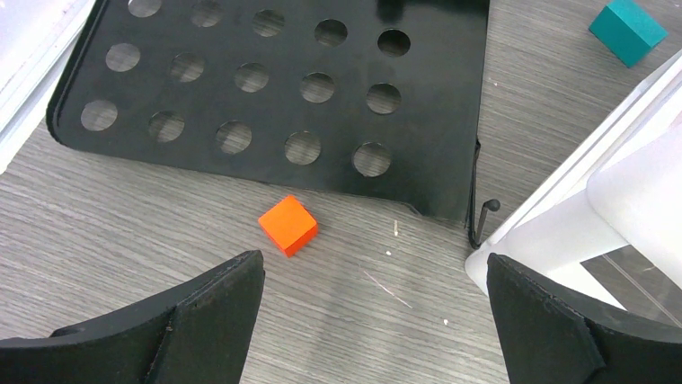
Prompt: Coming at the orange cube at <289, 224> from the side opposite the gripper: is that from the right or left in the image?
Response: left

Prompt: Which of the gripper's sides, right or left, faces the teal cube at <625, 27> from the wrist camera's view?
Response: right

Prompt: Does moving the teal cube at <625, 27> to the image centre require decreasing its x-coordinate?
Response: yes

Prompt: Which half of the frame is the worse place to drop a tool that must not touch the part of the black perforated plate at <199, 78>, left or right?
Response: left

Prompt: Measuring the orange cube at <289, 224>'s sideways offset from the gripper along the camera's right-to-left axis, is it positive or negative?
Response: positive

